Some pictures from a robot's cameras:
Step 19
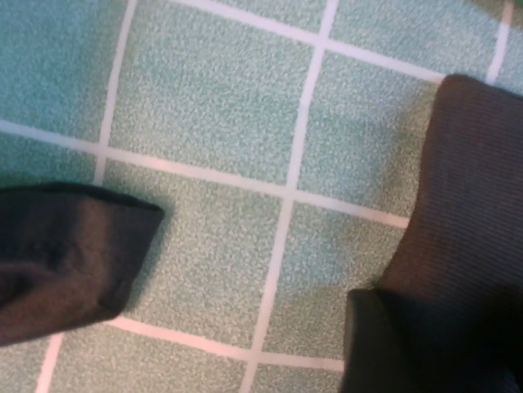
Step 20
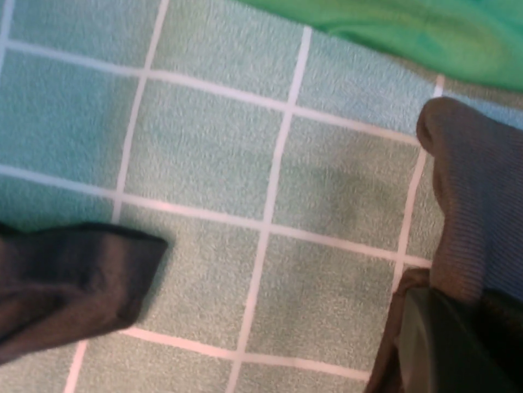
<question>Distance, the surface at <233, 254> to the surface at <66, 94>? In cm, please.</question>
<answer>7.0 centimetres</answer>
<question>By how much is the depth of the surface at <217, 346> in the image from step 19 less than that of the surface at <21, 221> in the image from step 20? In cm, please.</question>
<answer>2.9 centimetres</answer>
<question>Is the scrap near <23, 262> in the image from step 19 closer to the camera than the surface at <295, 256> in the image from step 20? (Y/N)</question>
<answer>Y</answer>
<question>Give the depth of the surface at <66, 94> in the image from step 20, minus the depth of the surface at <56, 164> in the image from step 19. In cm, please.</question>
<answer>3.6 centimetres</answer>
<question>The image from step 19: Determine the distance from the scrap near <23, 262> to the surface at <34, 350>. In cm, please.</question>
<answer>2.6 centimetres</answer>
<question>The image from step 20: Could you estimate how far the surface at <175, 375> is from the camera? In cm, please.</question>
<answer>14.5 centimetres</answer>
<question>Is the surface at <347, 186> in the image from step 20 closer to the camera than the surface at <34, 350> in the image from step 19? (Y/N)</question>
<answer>N</answer>
